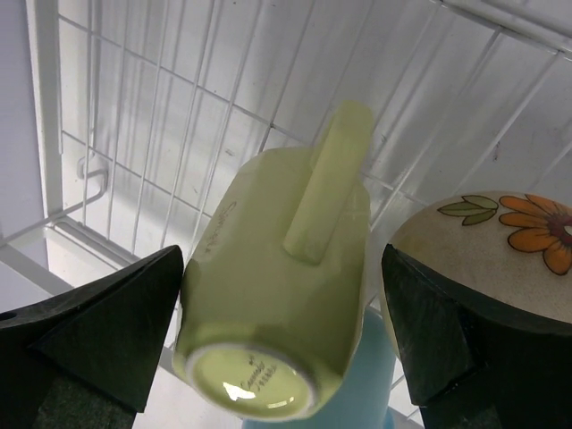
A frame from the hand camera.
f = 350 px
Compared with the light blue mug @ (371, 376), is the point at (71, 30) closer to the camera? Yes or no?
no
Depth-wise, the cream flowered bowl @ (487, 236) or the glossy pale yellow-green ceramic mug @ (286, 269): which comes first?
glossy pale yellow-green ceramic mug
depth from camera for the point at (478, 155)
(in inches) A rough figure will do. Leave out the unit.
8
